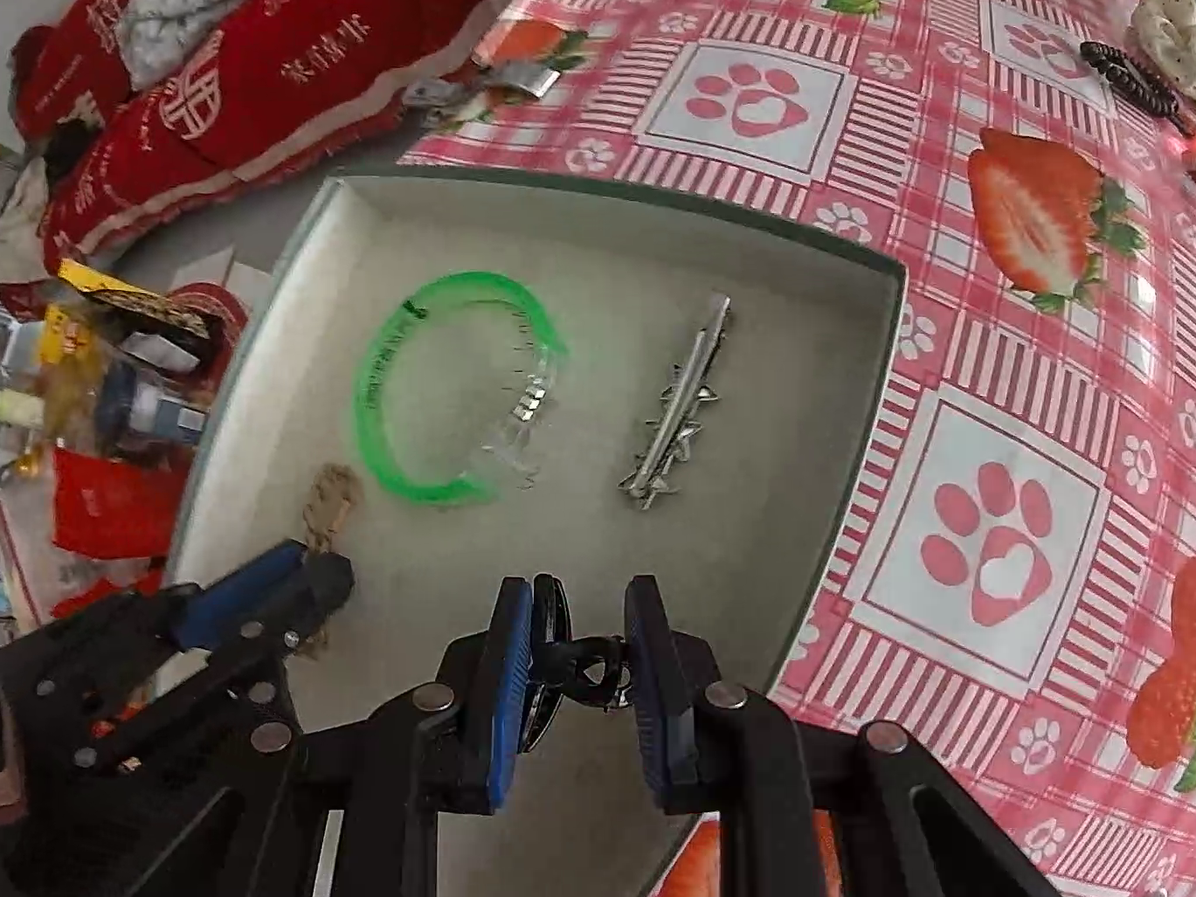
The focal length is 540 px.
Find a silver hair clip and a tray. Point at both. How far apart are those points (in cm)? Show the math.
Silver hair clip: at (678, 429), depth ≈ 14.4 cm
Tray: at (537, 882), depth ≈ 13.5 cm
Offset across the image ≈ 15.1 cm
Depth offset = 14.4 − 13.5 = 0.9 cm
Straight-line distance = √(offset across the image² + depth offset²) = √(15.1² + 0.9²) = 15.1 cm
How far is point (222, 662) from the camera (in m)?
0.108
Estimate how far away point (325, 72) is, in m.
0.744
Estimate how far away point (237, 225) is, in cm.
113.4
